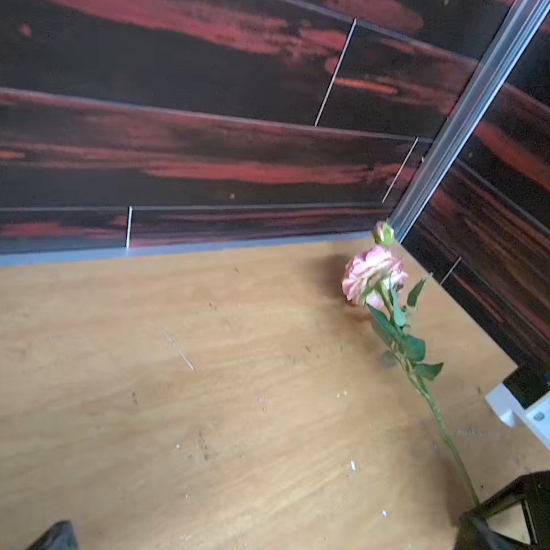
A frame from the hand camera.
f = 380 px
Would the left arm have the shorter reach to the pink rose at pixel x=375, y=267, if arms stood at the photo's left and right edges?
no
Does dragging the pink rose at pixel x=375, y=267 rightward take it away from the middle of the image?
yes
